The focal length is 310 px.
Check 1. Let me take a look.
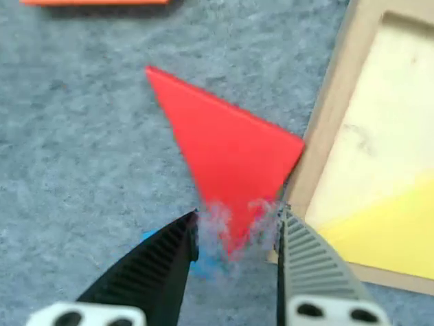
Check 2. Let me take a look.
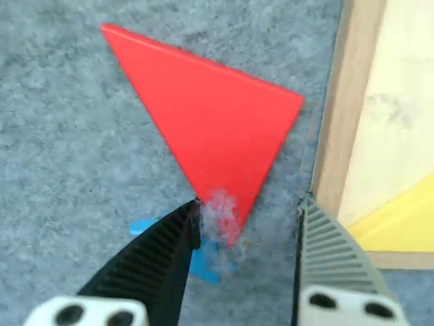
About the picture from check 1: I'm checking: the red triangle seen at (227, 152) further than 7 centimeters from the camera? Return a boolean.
True

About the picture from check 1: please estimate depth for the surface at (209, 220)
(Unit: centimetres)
12.4 centimeters.

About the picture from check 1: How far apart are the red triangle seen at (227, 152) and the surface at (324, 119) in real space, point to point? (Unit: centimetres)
4.1 centimeters.

